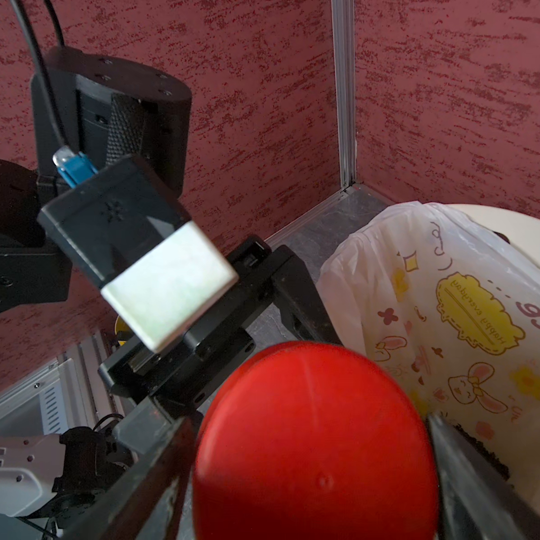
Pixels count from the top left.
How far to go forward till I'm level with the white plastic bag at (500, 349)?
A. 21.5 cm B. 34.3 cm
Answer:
A
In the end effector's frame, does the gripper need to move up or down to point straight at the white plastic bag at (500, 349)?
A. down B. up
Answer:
A
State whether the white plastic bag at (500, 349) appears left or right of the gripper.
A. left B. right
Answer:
B
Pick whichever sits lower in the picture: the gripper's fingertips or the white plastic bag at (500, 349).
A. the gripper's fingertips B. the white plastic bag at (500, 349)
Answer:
A
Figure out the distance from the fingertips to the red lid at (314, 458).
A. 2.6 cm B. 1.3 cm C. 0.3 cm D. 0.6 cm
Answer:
A
